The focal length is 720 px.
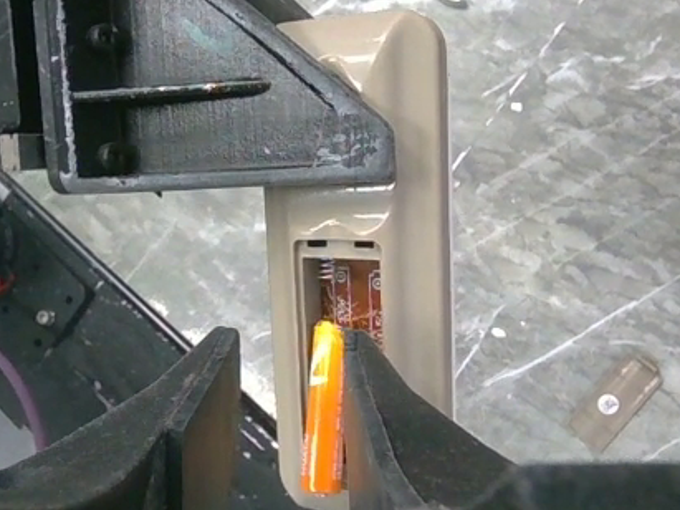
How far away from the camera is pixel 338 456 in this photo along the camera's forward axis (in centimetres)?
17.9

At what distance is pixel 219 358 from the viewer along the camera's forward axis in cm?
12.3

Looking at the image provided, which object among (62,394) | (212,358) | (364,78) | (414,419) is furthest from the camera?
(62,394)

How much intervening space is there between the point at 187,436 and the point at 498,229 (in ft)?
1.238

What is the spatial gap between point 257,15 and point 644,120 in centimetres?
33.7

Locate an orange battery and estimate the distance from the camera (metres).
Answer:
(323, 409), 0.179 metres

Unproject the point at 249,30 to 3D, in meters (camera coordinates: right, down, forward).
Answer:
(-0.021, -0.052, 0.167)

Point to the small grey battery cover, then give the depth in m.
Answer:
[614, 403], 0.417 m

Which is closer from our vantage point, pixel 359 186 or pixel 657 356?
pixel 359 186

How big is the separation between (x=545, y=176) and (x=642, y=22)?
4.39 inches

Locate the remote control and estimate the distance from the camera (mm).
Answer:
(411,171), 171 mm

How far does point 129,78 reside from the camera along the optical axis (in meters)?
0.183

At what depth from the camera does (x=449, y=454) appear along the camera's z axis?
81mm

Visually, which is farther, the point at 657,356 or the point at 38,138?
the point at 657,356

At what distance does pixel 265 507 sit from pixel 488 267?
0.208 metres

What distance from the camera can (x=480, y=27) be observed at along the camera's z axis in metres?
0.472

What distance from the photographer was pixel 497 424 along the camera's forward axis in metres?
0.433

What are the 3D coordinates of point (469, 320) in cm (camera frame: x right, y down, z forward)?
(7.9, 4.0, 44.6)

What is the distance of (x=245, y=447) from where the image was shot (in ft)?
1.545

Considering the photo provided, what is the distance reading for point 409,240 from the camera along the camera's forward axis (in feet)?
0.571
